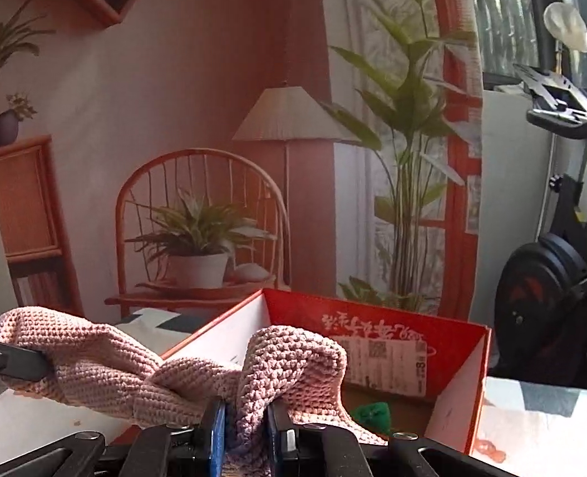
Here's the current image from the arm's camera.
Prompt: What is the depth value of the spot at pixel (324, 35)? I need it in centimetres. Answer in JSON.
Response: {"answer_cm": 88.4}

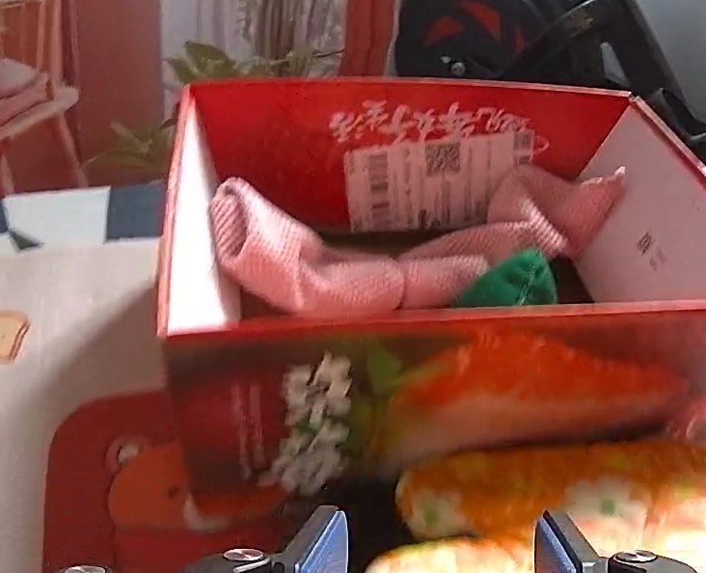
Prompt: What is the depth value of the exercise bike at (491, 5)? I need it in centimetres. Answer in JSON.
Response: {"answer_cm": 121.1}

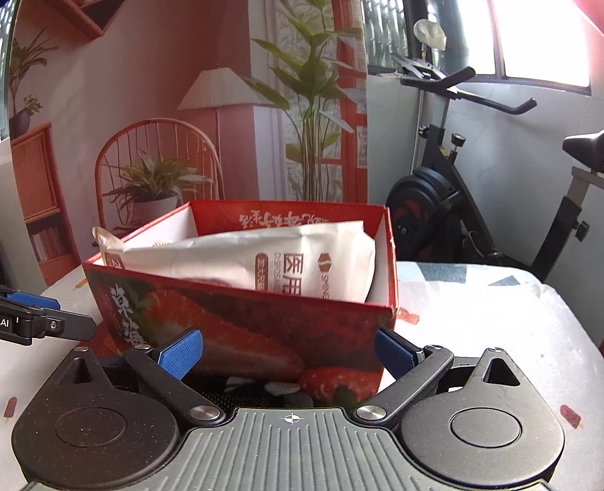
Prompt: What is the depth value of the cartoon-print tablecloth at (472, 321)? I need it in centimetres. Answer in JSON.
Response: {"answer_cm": 32.6}

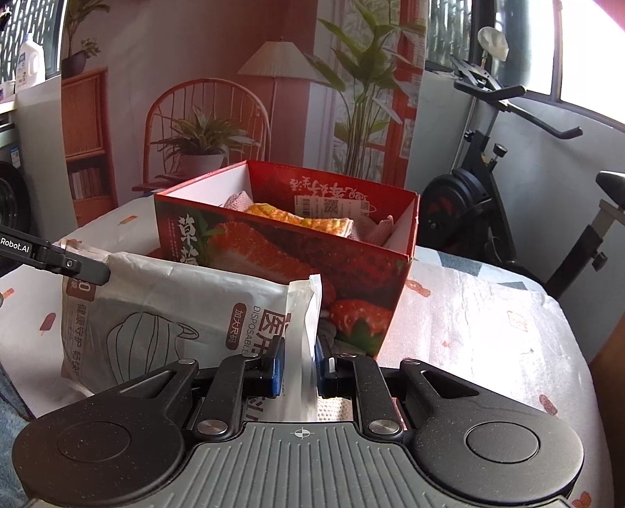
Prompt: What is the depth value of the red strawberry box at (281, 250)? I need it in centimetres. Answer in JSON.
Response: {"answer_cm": 28.8}

